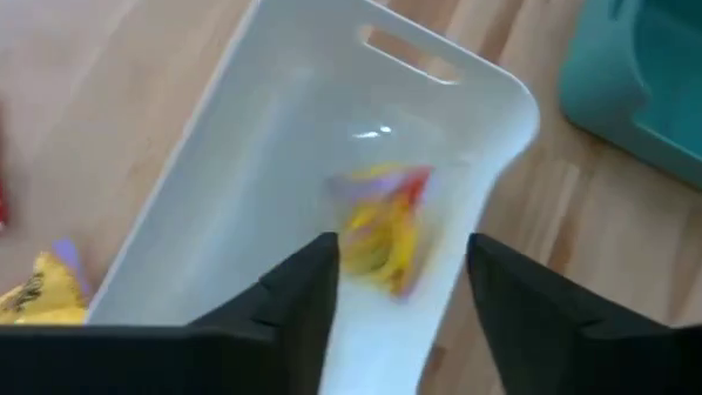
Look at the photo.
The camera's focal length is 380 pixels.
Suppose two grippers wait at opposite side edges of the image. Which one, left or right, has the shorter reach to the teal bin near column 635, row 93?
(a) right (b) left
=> a
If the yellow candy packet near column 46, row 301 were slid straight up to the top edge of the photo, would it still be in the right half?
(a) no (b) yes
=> a
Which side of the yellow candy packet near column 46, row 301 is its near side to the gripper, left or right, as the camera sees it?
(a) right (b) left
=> a
